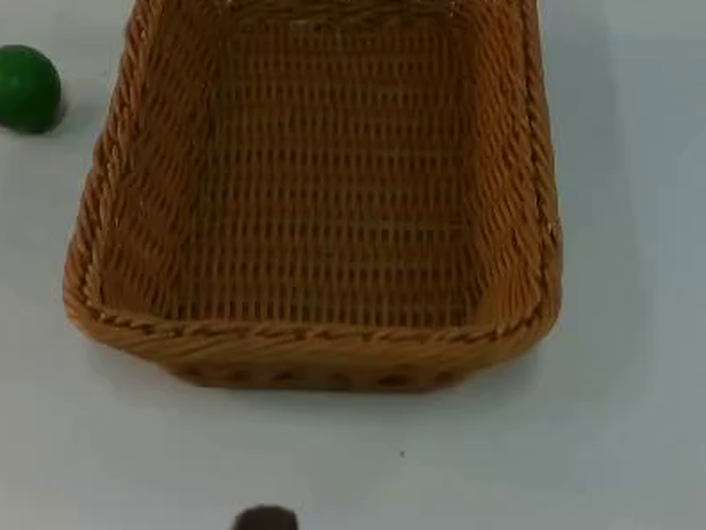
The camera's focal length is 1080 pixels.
Find the depth of the surface at (43, 525). Measure in mm. -> 423 millimeters
Tell me the distance from the viewpoint to the surface at (202, 29). Measure in mm. -> 589 millimeters
I want to know how far the surface at (496, 88) is from the camera. Measure in mm. -> 535 millimeters
Which one's nearer, the surface at (230, 404) or the surface at (378, 66)? -> the surface at (230, 404)
